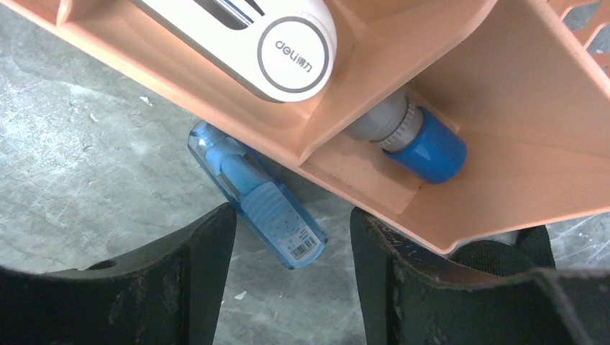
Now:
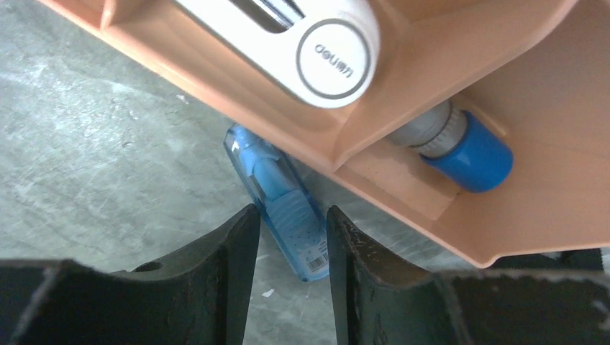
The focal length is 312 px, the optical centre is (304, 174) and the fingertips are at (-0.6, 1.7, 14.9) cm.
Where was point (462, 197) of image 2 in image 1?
[424, 190]
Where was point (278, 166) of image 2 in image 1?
[246, 161]
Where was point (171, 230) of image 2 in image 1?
[137, 236]
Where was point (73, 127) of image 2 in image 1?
[27, 131]
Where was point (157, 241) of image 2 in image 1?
[123, 247]
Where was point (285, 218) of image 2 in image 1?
[261, 211]
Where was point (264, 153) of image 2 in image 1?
[230, 150]
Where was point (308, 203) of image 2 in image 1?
[282, 193]
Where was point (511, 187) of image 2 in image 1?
[466, 177]
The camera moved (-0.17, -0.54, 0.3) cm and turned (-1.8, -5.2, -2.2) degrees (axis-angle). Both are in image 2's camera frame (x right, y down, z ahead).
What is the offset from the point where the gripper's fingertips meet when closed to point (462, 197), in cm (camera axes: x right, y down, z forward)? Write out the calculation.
In image 1: (424, 190)
Lens distortion: small
Without the rotation = (424, 190) rotated by (1.8, 5.2, 2.2) degrees = (457, 186)
Disparity in y = 186 - 197 = -11 px
Pixels from centre = 186 - 174 = 12 px
Depth = (focal length * move down - pixels from centre * move ahead) / disparity = (312 * (-0.54) - 12 * 0.3) / (-11) = (-168.48 - 3.6) / (-11) = -172.08 / (-11) = 15.6 cm
Right of the camera = (x - centre x) * depth / focal length = (462 - 304) * 15.6 / 312 = 7.9 cm
Down from the camera = (y - centre y) * depth / focal length = (197 - 174) * 15.6 / 312 = 1.2 cm
Offset = (right, down, depth) - fingertips = (7.9, 1.2, 15.6) - (-0.6, 1.7, 14.9) = (8.5, -0.5, 0.7) cm
If I closed now, would that point be between the fingertips? no
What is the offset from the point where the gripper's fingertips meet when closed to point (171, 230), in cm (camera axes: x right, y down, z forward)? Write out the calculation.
In image 1: (137, 236)
Lens distortion: small
Without the rotation = (137, 236) rotated by (1.8, 5.2, 2.2) degrees = (171, 218)
Disparity in y = 218 - 230 = -12 px
Pixels from centre = 218 - 174 = 44 px
Depth = (focal length * move down - pixels from centre * move ahead) / disparity = (312 * (-0.54) - 44 * 0.3) / (-12) = (-168.48 - 13.2) / (-12) = -181.68 / (-12) = 15.1 cm
Right of the camera = (x - centre x) * depth / focal length = (171 - 304) * 15.1 / 312 = -6.4 cm
Down from the camera = (y - centre y) * depth / focal length = (230 - 174) * 15.1 / 312 = 2.7 cm
Offset = (right, down, depth) - fingertips = (-6.4, 2.7, 15.1) - (-0.6, 1.7, 14.9) = (-5.8, 1.0, 0.2) cm
If I closed now, would that point be between the fingertips? no
